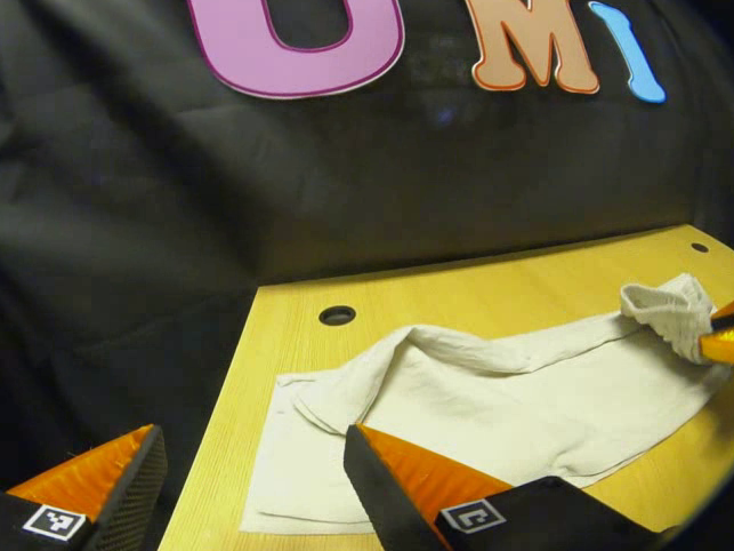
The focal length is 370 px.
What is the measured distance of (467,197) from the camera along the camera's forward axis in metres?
0.564

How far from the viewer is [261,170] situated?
47.7 cm

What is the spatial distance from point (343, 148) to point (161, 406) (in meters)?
0.589

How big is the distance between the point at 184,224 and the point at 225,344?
246 mm

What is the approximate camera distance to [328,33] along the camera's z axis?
384 millimetres

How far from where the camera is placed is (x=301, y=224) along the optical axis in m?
0.540

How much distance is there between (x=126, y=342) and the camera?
0.495 meters

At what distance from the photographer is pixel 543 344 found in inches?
15.54

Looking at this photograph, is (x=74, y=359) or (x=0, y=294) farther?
(x=74, y=359)

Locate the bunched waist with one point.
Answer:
[672, 310]

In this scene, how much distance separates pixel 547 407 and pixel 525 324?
0.184 metres

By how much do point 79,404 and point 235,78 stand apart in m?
0.675

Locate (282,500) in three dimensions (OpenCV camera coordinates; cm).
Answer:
(-5.0, 19.9, 23.1)

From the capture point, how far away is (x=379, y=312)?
1.705 feet

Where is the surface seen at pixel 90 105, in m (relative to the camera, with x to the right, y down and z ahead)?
(-0.348, -0.271, 0.336)

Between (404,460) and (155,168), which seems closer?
(404,460)

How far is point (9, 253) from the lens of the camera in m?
0.341

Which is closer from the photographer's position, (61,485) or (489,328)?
(61,485)
